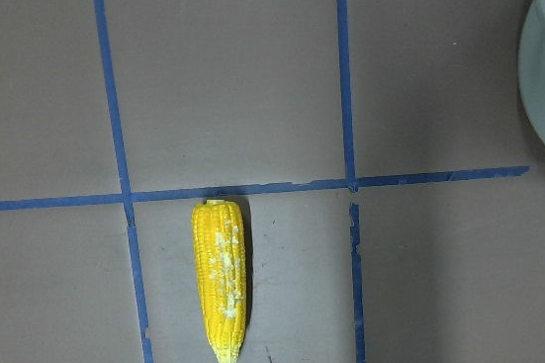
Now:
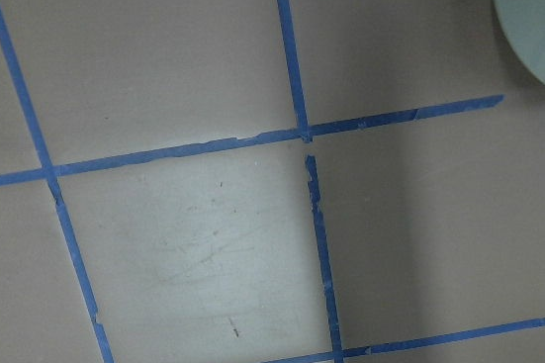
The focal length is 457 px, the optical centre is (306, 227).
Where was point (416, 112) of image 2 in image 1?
[451, 174]
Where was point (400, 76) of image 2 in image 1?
[439, 143]
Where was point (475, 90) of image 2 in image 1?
[504, 160]
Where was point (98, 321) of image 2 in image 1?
[147, 336]
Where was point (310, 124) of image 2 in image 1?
[357, 176]
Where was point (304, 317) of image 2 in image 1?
[334, 350]
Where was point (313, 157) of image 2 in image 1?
[357, 206]
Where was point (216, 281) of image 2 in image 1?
[258, 309]
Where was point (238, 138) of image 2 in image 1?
[293, 183]
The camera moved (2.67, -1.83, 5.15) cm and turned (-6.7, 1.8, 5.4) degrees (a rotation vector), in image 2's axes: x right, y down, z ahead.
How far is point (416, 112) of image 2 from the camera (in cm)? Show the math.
Match in image 1: (451, 174)
Lens distortion: small
Without the rotation = (451, 174) rotated by (6.7, -1.8, -5.4) degrees = (430, 107)
Parallax in x = 430 − 416 = 14 px
Pixels from centre = 430 − 306 = 124 px
Depth = (focal length × move right − pixels from centre × move ahead) ÷ parallax = (457 × 2.67 − 124 × 5.15) ÷ 14 = (1220.19 − 638.6) ÷ 14 = 581.59 ÷ 14 = 41.5 cm
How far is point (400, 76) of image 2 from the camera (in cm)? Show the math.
Match in image 1: (439, 143)
Lens distortion: small
Without the rotation = (439, 143) rotated by (6.7, -1.8, -5.4) degrees = (416, 75)
Parallax in x = 416 − 400 = 16 px
Pixels from centre = 416 − 306 = 110 px
Depth = (focal length × move right − pixels from centre × move ahead) ÷ parallax = (457 × 2.67 − 110 × 5.15) ÷ 16 = (1220.19 − 566.5) ÷ 16 = 653.69 ÷ 16 = 40.9 cm
